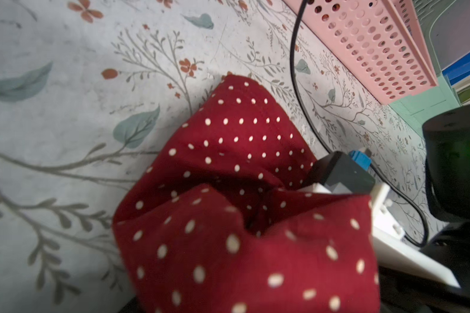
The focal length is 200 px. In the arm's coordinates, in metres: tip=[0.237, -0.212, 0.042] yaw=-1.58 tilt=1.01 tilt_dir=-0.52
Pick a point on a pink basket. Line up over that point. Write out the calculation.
Pink basket: at (375, 41)
Going straight down, the gripper lands at: (219, 282)
Offset right in the image ≈ 0.194 m
Offset up in the image ≈ 0.271 m
Image right, in the arm's axes = (cos(yaw), sin(yaw)) = (cos(-1.58), sin(-1.58)) = (-0.009, -1.000)
Image up, in the arm's axes = (-sin(yaw), cos(yaw)) = (1.000, -0.009)
Move = offset right * image right + offset up * image up = 0.194 * (-0.009, -1.000) + 0.271 * (1.000, -0.009) = (0.269, -0.196) m
Target = tip + move = (0.237, -0.212) + (0.269, -0.196) = (0.506, -0.408) m
Distance to move = sqrt(0.269^2 + (-0.196)^2) = 0.333 m
Lined up to begin with (within 0.02 m)? 0.333 >= 0.02, so no
